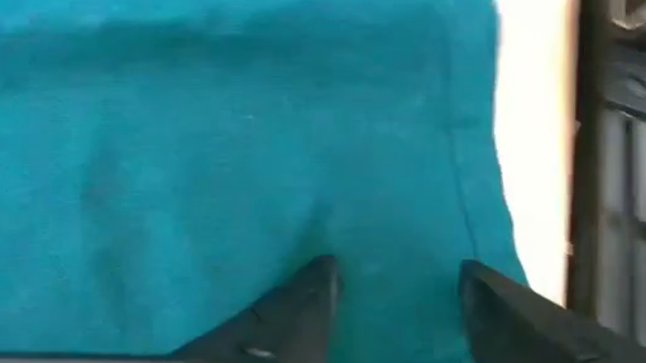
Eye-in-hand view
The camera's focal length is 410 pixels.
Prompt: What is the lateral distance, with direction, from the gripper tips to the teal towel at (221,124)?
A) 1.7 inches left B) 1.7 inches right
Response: A

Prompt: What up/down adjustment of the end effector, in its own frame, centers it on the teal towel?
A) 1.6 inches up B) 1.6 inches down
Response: A

